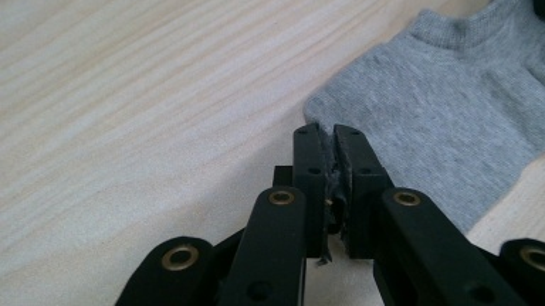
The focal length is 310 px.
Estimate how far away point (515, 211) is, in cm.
12.4
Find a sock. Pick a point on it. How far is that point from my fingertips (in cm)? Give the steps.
Where the fingertips would meet: pixel (327, 156), depth ≈ 11.4 cm
Sock: pixel (469, 94), depth ≈ 12.9 cm
Ahead = object depth - fingertip depth = 12.9 - 11.4 = 1.5 cm
Right of the fingertips ≈ 6.1 cm
Down from the fingertips ≈ -2.5 cm
Straight-line distance = √(ahead² + right² + down²) = √(1.5² + 6.1² + (-2.5)²) = 6.8 cm
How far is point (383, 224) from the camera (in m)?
0.068
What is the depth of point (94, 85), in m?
0.130
